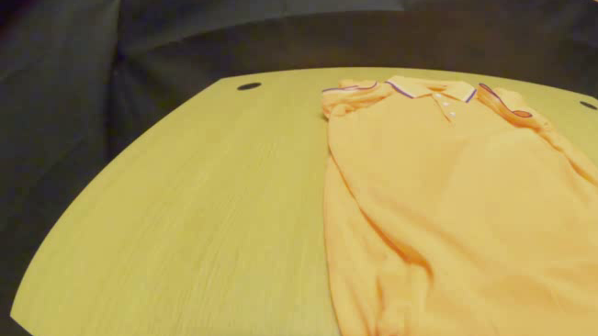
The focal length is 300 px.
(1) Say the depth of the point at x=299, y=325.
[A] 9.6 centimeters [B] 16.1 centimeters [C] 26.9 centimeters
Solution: [B]
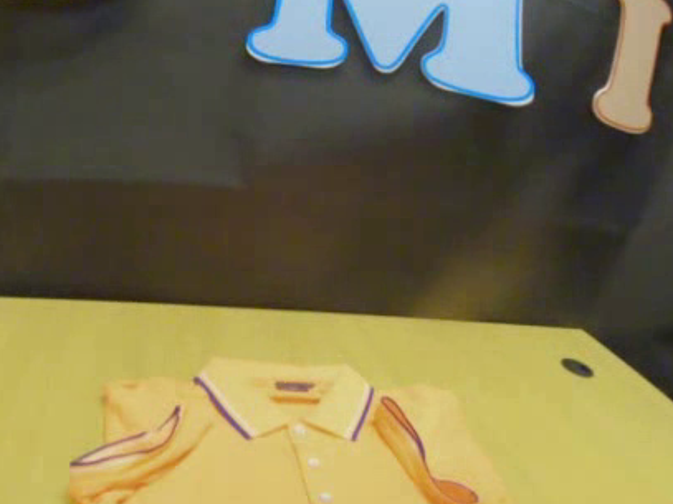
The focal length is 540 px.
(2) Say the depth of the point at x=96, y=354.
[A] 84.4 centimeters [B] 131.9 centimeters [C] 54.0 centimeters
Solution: [C]
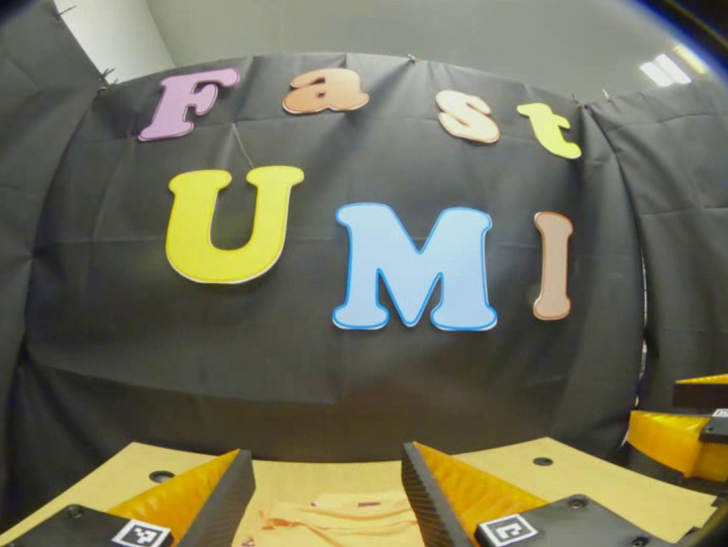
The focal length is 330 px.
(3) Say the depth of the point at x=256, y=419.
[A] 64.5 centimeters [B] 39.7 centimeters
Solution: [A]
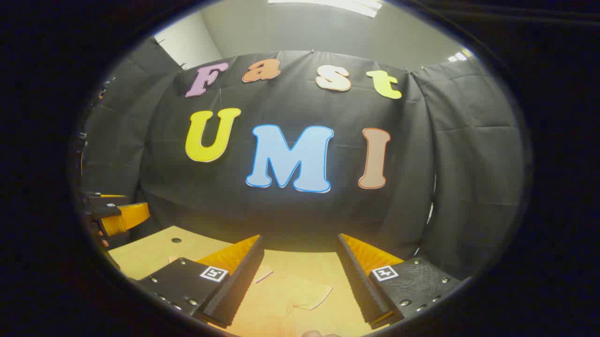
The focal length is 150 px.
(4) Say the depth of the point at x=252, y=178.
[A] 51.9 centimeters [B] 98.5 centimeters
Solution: [A]
